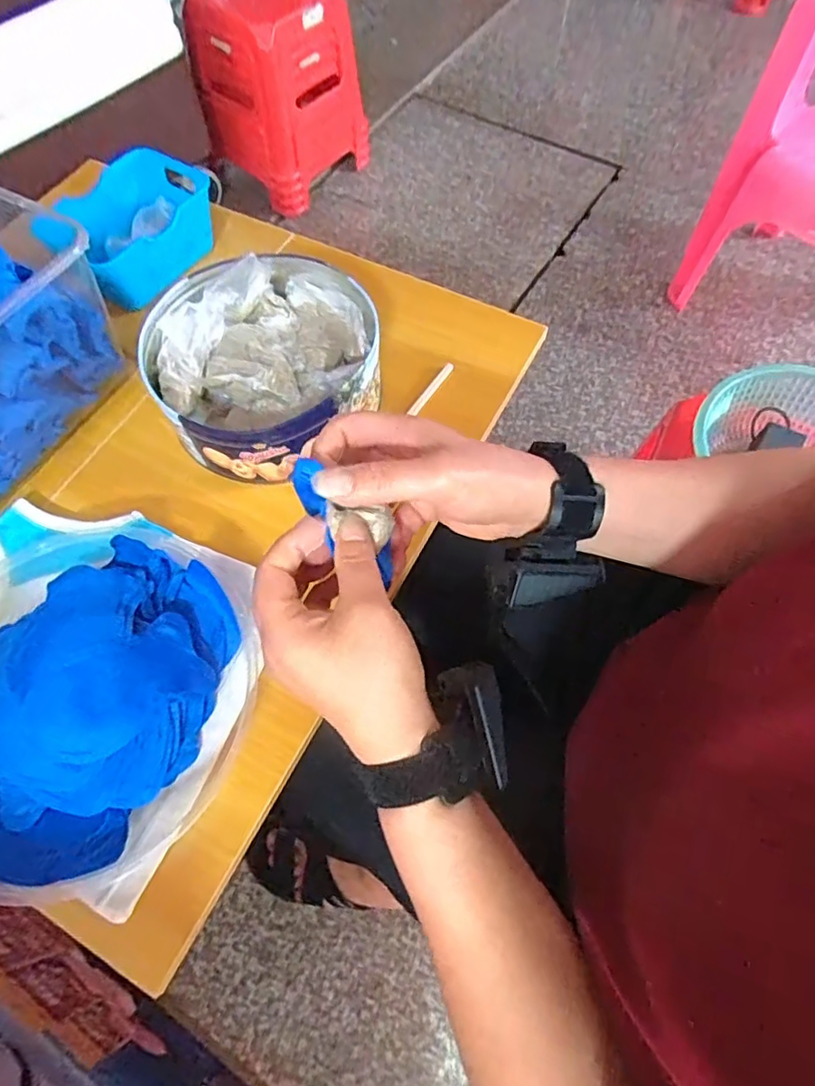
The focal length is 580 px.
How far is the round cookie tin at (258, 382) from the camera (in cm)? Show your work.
Edge pixels: (137, 367), (380, 367)
True size ≈ 20.7 cm
Apparent size = 380 - 137 = 243 px
Depth = focal length * true size / apparent size = 580 * 20.7 / 243 = 49.4 cm
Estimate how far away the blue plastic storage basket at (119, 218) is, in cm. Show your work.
Edge pixels: (98, 285), (217, 181)
True size ≈ 15.9 cm
Apparent size = sqrt((217 - 98)^2 + (285 - 181)^2) = 158 px
Depth = focal length * true size / apparent size = 580 * 15.9 / 158 = 58.4 cm
